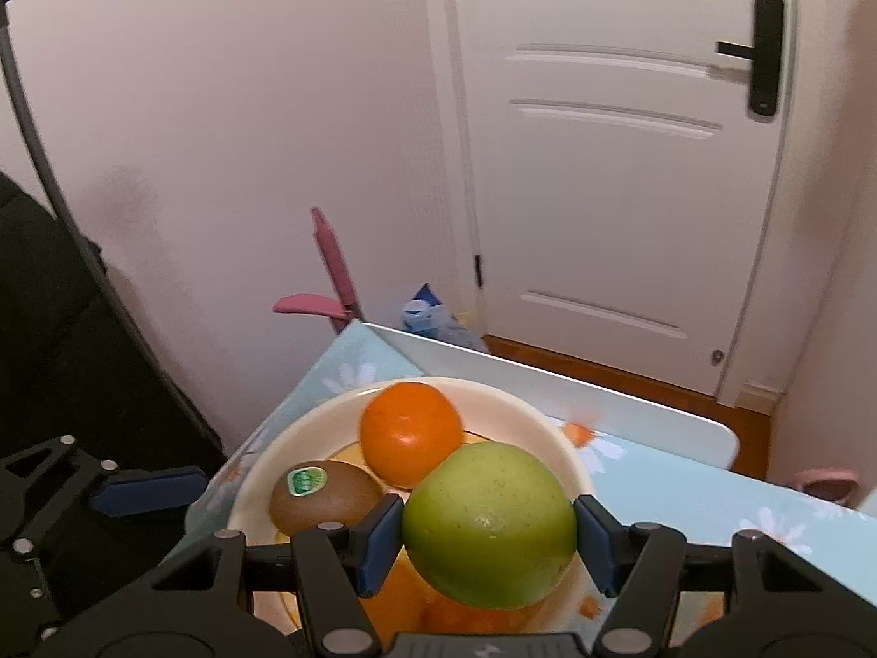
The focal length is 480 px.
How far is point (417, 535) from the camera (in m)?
0.122
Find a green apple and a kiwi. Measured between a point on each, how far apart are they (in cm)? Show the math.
Green apple: at (487, 527), depth ≈ 11.5 cm
Kiwi: at (314, 492), depth ≈ 23.6 cm
Gap in the image plane ≈ 9.3 cm
Depth gap = 23.6 − 11.5 = 12.1 cm
Total distance = √(gap in the image plane² + depth gap²) = √(9.3² + 12.1²) = 15.3 cm
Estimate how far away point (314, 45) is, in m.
0.657
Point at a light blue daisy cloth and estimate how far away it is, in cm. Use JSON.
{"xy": [702, 492], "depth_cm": 26.2}
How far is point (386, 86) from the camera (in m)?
0.866
